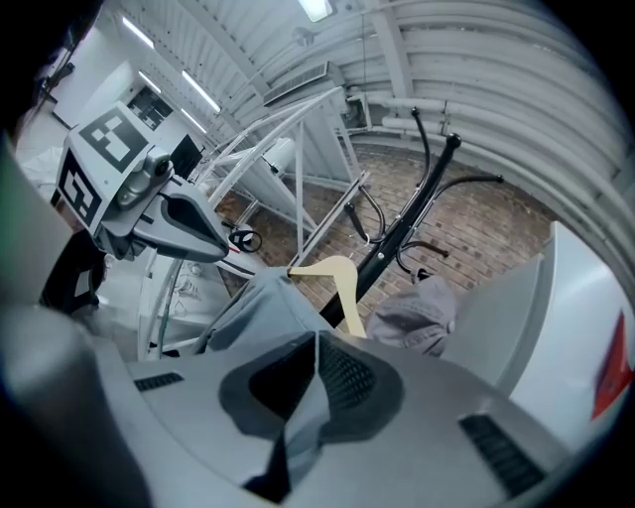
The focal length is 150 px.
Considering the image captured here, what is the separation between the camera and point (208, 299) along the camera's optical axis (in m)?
0.855

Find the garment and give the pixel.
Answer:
(264, 308)

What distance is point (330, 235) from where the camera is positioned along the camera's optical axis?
1.018m

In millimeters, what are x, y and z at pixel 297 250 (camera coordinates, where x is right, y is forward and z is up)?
(-161, 1099, 33)

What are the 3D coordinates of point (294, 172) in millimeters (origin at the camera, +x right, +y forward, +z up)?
(-250, 1393, 838)

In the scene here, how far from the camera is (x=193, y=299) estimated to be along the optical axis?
0.731 metres

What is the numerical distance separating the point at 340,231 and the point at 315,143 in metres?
0.603

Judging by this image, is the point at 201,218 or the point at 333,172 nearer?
the point at 201,218

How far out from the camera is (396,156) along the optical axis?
3.427ft

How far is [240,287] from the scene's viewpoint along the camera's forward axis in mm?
1197

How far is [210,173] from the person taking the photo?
1.029 metres

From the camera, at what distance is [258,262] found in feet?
3.284

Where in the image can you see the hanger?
[337, 283]

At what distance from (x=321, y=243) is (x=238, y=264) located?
0.546 m

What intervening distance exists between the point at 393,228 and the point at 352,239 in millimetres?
630

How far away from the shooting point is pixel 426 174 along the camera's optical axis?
0.296 metres

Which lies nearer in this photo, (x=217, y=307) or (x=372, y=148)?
(x=217, y=307)

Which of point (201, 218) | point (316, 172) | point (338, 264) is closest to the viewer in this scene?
point (201, 218)

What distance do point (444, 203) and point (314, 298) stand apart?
1.011 m
